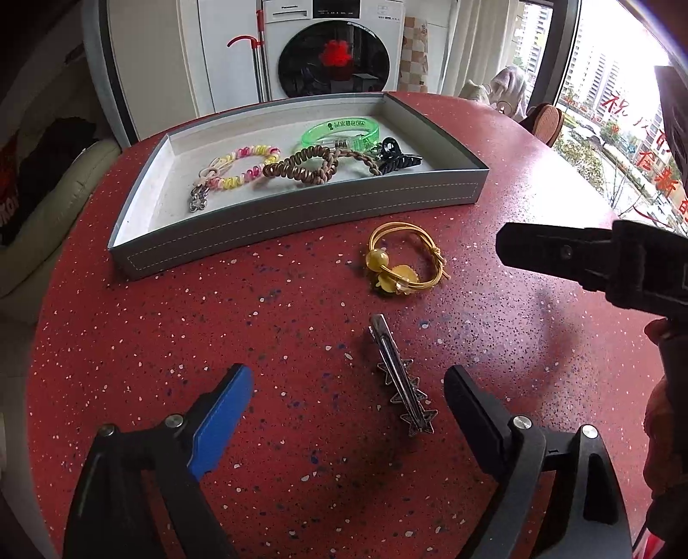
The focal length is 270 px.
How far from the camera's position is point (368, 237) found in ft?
0.573

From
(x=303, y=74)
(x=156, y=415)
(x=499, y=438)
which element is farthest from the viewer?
(x=303, y=74)

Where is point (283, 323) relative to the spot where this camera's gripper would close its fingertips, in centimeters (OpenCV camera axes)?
(-3.4, -1.9, 1.0)

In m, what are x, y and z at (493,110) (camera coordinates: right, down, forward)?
(0.308, -0.386, 0.395)

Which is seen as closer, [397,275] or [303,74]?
[397,275]

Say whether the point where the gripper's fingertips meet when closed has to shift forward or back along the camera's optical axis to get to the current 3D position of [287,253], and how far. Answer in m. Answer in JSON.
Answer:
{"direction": "forward", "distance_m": 0.035}

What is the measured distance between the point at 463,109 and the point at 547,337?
442 mm

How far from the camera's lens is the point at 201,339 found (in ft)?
0.436

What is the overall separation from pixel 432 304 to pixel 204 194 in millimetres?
195

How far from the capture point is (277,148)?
0.217 meters

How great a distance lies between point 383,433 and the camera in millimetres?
111

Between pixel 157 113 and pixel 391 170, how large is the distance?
0.951 meters

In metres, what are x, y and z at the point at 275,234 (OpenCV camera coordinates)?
(-0.047, -0.039, 0.169)

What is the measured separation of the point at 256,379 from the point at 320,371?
0.033 meters

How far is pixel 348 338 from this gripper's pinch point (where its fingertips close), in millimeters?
13

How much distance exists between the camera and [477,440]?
71 millimetres

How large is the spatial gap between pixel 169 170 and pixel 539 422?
15.80 inches

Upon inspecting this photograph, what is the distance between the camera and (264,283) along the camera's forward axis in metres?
0.154

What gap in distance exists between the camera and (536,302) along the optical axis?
0.495 feet

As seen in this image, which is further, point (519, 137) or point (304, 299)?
point (519, 137)

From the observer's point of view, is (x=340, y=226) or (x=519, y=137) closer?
(x=340, y=226)

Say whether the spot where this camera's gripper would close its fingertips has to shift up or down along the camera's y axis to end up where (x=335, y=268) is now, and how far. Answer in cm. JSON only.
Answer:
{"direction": "up", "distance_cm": 5.0}

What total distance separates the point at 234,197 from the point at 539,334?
0.248 meters

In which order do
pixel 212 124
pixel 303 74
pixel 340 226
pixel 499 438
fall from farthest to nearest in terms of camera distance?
pixel 303 74 > pixel 212 124 > pixel 340 226 > pixel 499 438

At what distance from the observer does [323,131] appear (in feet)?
0.786

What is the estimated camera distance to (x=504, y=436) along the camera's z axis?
6.1cm

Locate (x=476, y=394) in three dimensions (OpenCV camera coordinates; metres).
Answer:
(0.046, 0.035, 0.081)
